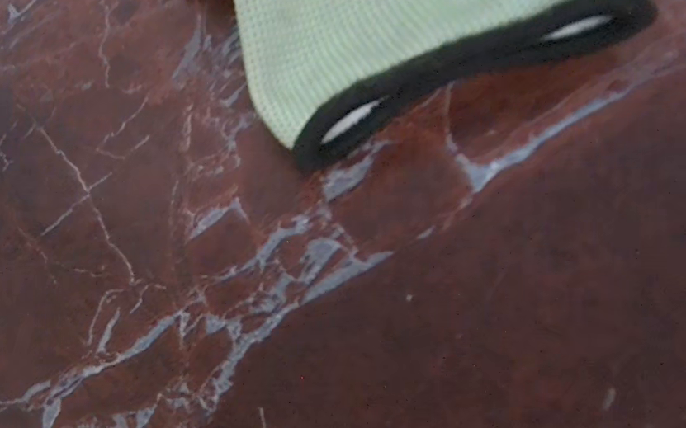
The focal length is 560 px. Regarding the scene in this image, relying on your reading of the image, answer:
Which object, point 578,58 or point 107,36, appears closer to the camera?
point 578,58

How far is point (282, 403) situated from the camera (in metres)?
0.13

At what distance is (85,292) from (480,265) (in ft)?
0.33

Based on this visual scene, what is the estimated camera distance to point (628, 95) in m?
0.15

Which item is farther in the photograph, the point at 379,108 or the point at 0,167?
the point at 0,167

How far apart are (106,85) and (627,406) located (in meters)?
0.15

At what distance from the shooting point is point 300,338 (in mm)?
136

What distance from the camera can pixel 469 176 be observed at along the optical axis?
145 millimetres

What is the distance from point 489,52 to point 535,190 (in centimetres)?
2.9

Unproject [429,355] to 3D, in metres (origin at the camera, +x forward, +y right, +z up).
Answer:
(0.133, 0.017, -0.029)

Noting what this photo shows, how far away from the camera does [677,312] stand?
5.22 inches

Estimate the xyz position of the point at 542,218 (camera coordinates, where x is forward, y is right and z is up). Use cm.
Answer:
(14.1, 3.9, -0.2)

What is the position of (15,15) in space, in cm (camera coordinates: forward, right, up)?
(18.3, -11.4, 6.8)

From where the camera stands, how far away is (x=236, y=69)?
0.533ft

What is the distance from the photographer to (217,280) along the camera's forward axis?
14.3 centimetres

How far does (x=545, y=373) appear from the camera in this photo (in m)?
0.13

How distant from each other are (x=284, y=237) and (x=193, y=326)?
0.103 feet

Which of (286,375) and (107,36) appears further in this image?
(107,36)

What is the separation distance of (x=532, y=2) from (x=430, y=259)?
52mm

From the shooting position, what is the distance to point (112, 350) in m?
0.14
